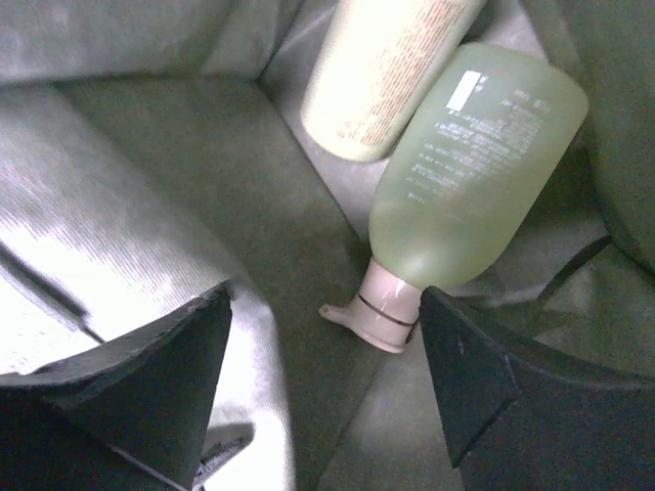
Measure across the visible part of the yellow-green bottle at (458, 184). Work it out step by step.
Real size: about 18.5 cm
Endpoints: (366, 339), (535, 57)
Size in pixels = sqrt((535 - 366)^2 + (339 - 57)^2) = 329 px
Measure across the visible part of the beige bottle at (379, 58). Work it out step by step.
Real size: about 6.7 cm
Endpoints: (330, 26), (428, 90)
Size in pixels = sqrt((428 - 330)^2 + (90 - 26)^2) = 117 px
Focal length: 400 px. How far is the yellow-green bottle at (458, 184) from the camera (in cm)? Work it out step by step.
Depth = focal length * real size / size in pixels = 400 * 18.5 / 329 = 22.5 cm
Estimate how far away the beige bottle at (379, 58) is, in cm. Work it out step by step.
Depth = focal length * real size / size in pixels = 400 * 6.7 / 117 = 22.9 cm
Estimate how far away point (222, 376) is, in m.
0.17
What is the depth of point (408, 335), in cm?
25.7
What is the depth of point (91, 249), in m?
0.14
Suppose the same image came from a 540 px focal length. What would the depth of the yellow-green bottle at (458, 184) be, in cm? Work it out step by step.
Depth = focal length * real size / size in pixels = 540 * 18.5 / 329 = 30.4 cm
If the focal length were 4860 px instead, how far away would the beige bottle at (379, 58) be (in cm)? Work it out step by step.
Depth = focal length * real size / size in pixels = 4860 * 6.7 / 117 = 278.3 cm
